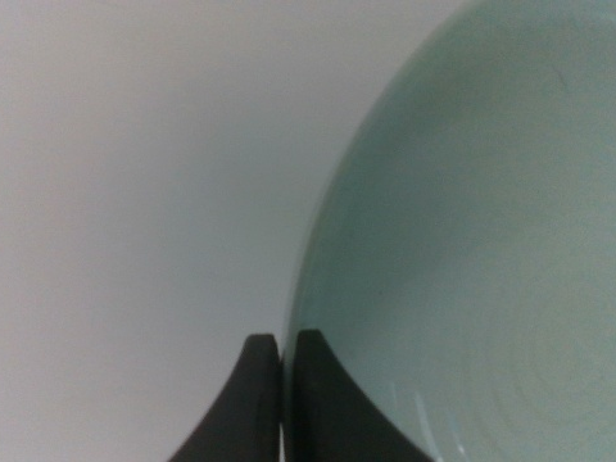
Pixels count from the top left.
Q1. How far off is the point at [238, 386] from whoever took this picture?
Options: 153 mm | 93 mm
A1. 93 mm

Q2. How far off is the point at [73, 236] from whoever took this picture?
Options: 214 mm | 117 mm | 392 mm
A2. 214 mm

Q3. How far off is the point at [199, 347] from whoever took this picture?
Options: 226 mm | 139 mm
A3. 226 mm

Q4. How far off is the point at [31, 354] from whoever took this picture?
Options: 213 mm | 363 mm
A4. 213 mm

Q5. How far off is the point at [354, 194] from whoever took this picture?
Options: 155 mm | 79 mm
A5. 155 mm

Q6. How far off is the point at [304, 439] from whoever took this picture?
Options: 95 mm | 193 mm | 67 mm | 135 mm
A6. 95 mm

